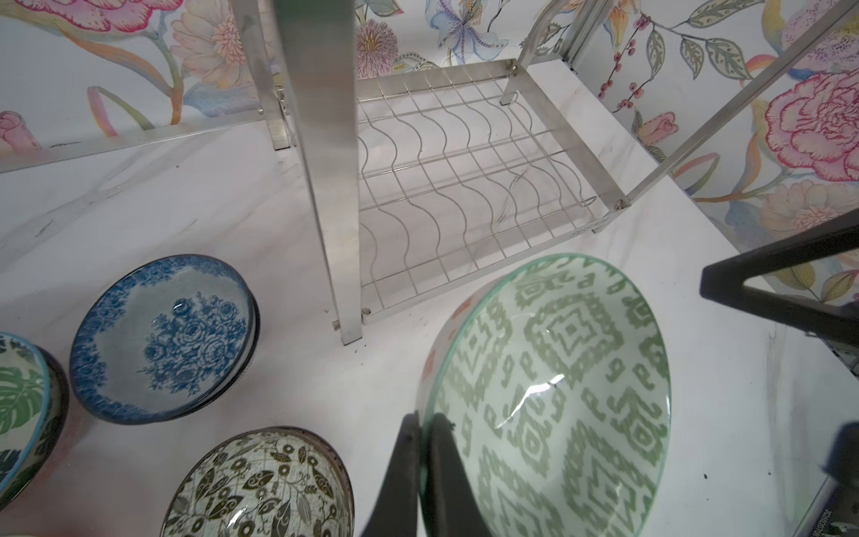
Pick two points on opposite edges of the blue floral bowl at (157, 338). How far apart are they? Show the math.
True span ≈ 11.6 cm
Opposite edges: (121, 279), (204, 406)
Apparent span = √((204 − 121)² + (406 − 279)²) = 152 px
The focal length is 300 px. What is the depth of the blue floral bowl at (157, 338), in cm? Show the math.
Depth = focal length × true span ÷ apparent span = 300 × 11.6 ÷ 152 = 22.9 cm
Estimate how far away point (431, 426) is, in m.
0.086
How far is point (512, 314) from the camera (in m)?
0.129
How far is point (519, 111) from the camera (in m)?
0.528
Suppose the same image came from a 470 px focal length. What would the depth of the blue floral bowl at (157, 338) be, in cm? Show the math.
Depth = focal length × true span ÷ apparent span = 470 × 11.6 ÷ 152 = 35.9 cm
